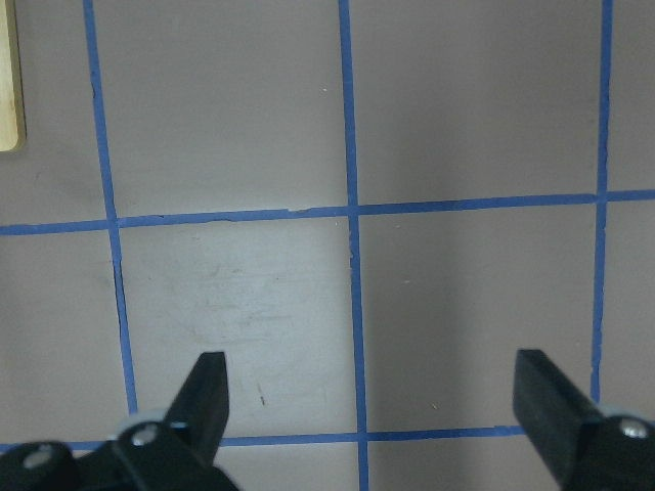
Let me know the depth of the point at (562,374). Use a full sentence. From the lens, the point at (562,374) is about 12.5 cm away.
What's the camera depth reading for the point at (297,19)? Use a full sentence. Looking through the camera, the point at (297,19) is about 43.9 cm away.
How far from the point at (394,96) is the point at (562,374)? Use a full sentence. The estimated distance from the point at (394,96) to the point at (562,374) is 36.5 cm.
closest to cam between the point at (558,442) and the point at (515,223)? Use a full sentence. Looking at the point at (558,442) and the point at (515,223), the camera sits closer to the point at (558,442).
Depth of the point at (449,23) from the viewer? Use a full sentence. The image puts the point at (449,23) at a depth of 43.7 cm.
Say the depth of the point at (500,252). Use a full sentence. The distance from the camera to the point at (500,252) comes out to 46.7 cm.
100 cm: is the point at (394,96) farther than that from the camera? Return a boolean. false
